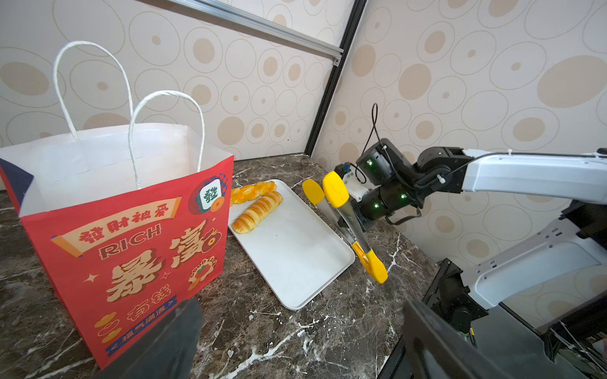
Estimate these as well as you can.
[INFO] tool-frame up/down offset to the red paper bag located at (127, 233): down: 53 millimetres
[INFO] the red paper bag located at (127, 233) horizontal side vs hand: left
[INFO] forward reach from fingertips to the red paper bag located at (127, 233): 118 millimetres
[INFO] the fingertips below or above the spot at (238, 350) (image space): above
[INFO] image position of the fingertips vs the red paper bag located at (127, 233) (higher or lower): lower
